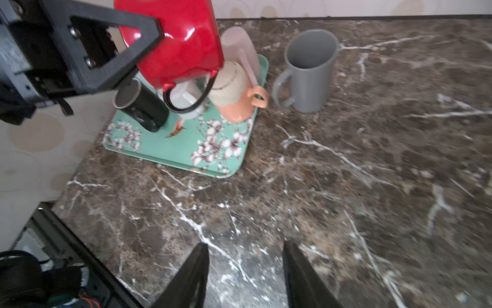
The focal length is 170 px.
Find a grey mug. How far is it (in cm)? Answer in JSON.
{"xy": [310, 54], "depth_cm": 31.2}
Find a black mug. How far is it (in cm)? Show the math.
Position in the image: (135, 99)
Endpoints: (131, 117), (153, 93)
Apparent size = sqrt((153 - 131)^2 + (117 - 93)^2) = 33 px
Physical size ≈ 7.4 cm
Depth = focal length * physical size / apparent size = 170 * 7.4 / 33 = 38.1 cm
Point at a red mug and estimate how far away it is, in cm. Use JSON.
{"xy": [187, 56], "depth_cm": 17.2}
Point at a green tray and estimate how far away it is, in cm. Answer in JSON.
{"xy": [205, 150], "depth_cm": 40.0}
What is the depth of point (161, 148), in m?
0.444
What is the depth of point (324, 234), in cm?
27.9
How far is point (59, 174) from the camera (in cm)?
53.9
